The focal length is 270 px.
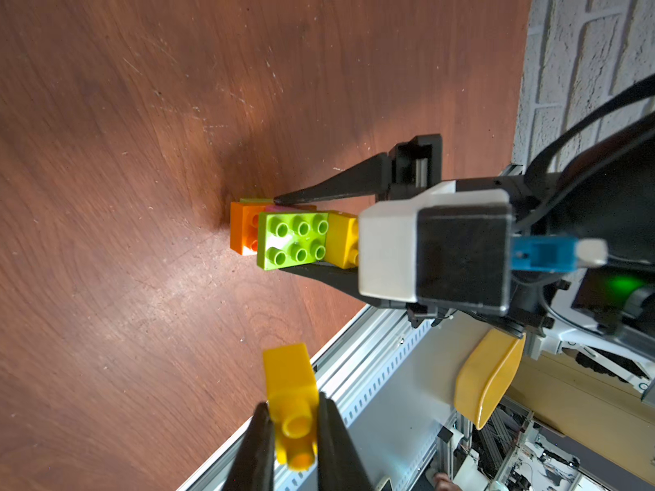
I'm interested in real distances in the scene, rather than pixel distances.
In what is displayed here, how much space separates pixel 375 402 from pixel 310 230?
36.1cm

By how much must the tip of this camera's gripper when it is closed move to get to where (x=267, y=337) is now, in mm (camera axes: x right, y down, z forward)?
(-50, 33, 174)

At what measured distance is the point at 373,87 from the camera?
0.907 ft

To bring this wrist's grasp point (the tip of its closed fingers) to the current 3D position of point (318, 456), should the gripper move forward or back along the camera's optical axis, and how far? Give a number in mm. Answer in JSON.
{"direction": "back", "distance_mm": 22}

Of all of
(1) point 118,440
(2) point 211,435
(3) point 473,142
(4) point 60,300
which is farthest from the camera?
(3) point 473,142

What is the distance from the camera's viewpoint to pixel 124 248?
166 millimetres

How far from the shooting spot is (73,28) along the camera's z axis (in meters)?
0.128

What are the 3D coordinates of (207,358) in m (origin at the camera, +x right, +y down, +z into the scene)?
(-0.105, 0.092, 0.228)

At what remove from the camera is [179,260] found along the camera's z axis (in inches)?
7.51

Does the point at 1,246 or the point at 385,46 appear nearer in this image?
the point at 1,246

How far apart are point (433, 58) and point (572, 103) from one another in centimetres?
36.6

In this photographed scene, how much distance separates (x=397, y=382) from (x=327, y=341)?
21.1 centimetres

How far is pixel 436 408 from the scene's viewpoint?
2.071 ft

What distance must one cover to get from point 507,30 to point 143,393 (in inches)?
23.67

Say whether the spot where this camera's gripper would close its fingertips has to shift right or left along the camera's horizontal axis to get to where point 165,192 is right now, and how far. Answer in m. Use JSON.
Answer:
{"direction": "left", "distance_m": 0.098}

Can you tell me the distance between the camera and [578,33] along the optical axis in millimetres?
488

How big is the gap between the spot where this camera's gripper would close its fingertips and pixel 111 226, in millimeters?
154

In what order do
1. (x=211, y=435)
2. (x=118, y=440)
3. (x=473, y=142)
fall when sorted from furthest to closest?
(x=473, y=142) → (x=211, y=435) → (x=118, y=440)

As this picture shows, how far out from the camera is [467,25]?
0.357 meters

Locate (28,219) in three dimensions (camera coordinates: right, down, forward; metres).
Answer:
(-0.163, -0.013, 0.132)

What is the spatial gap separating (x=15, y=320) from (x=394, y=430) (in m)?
0.551

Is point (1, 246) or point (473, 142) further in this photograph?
point (473, 142)

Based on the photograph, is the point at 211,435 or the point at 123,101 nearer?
the point at 123,101

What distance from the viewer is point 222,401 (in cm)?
25.0

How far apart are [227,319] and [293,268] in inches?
3.42

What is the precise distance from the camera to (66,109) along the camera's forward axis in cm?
13.3

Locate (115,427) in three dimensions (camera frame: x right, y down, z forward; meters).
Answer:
(-0.162, 0.131, 0.190)
